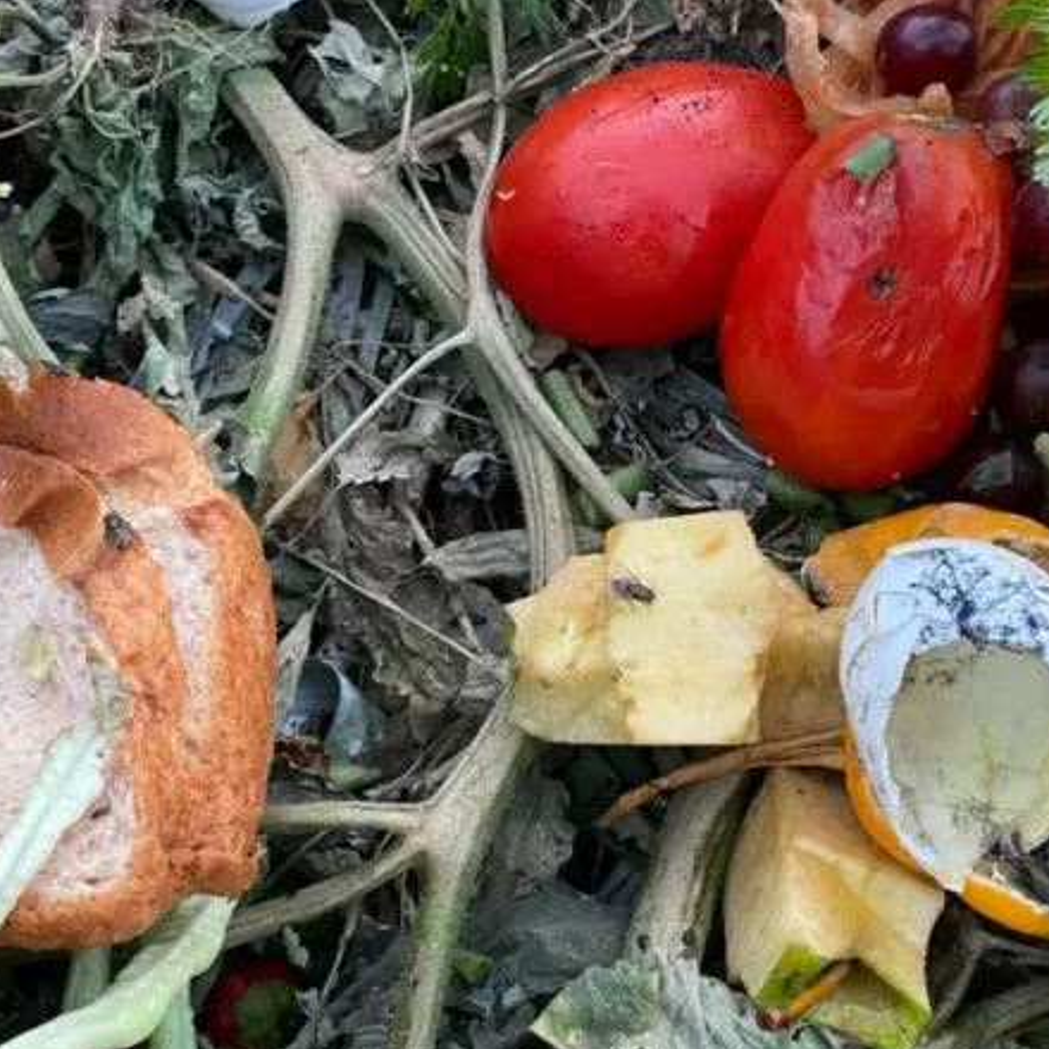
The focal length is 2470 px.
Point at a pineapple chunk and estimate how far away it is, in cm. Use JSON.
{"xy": [826, 904], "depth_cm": 42.7}
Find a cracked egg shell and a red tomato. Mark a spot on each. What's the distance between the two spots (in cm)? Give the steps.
Cracked egg shell: at (969, 702), depth ≈ 41.9 cm
Red tomato: at (869, 303), depth ≈ 43.4 cm
Difference across the image ≈ 7.0 cm
Depth difference = 43.4 - 41.9 = 1.5 cm
Distance = √(difference across the image² + depth difference²) = √(7.0² + 1.5²) = 7.2 cm
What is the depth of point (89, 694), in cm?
42.1
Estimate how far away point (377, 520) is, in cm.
47.8
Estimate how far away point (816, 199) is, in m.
0.44
